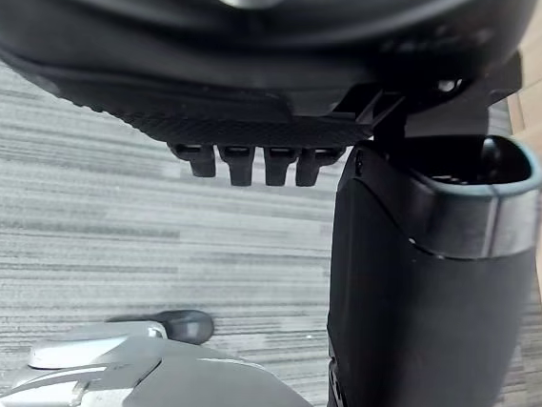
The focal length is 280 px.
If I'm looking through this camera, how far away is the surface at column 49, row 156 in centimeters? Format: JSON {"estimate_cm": 56.5}
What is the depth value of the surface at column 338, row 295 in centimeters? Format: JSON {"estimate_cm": 6.6}
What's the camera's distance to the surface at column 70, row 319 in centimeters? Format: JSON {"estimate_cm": 50.7}
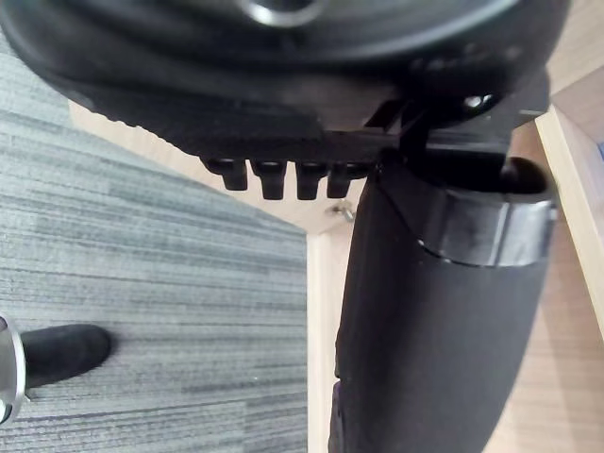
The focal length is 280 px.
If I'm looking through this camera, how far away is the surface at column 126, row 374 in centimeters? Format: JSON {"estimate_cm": 41.8}
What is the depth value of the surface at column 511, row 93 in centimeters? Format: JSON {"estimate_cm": 4.8}
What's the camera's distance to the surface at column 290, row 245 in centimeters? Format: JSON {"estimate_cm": 62.3}
